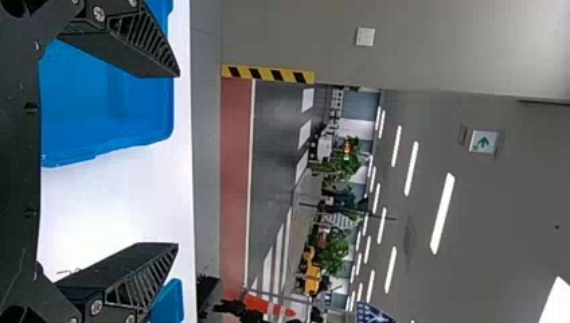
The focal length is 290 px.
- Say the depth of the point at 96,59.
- Estimated at 42.3 centimeters.
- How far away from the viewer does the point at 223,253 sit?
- About 324.0 centimeters from the camera.
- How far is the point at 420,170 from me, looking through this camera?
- Around 603.3 centimeters.
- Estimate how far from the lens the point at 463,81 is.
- Maybe 210.0 centimeters.
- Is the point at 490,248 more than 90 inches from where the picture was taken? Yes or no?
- Yes
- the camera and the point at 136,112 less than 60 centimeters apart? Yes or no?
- Yes
